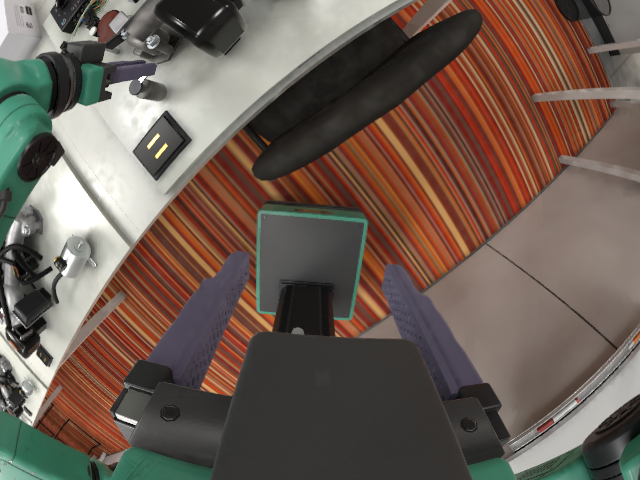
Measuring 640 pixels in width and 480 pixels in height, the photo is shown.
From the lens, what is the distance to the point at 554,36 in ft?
2.914

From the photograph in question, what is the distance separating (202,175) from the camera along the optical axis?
1166mm

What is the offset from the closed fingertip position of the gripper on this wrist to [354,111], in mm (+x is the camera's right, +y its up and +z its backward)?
(51, 201, -206)

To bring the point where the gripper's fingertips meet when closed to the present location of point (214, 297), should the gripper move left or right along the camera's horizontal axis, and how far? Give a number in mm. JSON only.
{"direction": "left", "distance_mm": 42}

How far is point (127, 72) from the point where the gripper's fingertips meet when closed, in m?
0.326

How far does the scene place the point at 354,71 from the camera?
2.021 feet

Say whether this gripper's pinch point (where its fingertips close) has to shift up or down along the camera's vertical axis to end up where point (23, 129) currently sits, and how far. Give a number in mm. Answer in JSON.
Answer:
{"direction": "up", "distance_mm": 92}

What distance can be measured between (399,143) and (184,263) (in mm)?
1161

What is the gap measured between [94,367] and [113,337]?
22.59 inches

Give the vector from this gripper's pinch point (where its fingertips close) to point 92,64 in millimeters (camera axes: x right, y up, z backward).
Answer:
(-226, 195, -12)

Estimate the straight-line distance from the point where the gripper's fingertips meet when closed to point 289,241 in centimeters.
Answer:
85.9

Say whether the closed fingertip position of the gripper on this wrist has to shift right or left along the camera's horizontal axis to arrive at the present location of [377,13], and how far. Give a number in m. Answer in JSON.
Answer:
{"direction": "right", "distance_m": 0.096}

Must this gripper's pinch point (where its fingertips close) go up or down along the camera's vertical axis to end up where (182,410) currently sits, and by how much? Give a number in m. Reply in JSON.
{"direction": "down", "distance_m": 0.018}

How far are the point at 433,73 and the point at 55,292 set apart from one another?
901mm

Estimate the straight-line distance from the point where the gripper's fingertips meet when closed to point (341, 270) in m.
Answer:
0.901

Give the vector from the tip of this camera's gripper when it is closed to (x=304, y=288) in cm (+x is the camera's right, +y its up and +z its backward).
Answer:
(-5.6, -16.1, -87.4)

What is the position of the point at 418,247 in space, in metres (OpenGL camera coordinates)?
(0.468, -0.036, -1.292)

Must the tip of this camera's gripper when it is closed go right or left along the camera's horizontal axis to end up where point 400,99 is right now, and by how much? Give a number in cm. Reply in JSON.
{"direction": "right", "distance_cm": 12.1}

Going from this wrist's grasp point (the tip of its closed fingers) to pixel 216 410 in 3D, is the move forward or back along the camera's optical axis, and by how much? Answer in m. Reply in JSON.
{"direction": "back", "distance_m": 0.117}

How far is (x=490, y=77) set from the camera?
1.012 metres
